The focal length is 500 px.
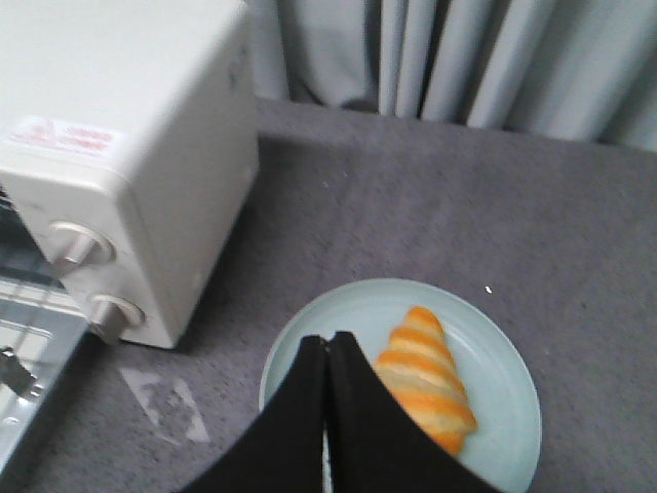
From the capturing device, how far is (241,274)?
453mm

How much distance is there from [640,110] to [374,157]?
32.6cm

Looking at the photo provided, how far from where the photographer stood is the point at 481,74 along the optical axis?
1.906ft

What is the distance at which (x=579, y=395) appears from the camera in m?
0.40

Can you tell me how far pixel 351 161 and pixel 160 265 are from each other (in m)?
0.29

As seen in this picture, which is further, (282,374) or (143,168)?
(282,374)

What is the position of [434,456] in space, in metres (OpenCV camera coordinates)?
(0.014, 0.030, 0.068)

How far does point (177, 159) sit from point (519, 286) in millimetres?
322

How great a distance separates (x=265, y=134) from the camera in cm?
57.9

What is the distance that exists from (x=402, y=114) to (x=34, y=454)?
0.49 metres

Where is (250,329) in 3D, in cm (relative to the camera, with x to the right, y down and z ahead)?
(-6.8, 7.8, 42.0)

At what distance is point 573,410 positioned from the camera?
0.39 metres

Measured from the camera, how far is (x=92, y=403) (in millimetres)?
376

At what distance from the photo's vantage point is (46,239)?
0.28 metres

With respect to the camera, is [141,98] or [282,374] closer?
[141,98]

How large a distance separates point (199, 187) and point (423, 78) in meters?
0.34

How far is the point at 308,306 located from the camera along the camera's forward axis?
400 mm

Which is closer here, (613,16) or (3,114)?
(3,114)

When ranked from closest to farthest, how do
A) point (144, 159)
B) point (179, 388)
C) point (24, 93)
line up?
point (144, 159), point (24, 93), point (179, 388)

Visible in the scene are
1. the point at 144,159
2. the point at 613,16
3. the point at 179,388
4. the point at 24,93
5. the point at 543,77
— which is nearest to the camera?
the point at 144,159

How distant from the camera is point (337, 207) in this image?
0.51 m

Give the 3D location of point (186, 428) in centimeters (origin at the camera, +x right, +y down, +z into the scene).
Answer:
(-10.6, 14.0, 36.7)

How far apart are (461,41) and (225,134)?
304mm
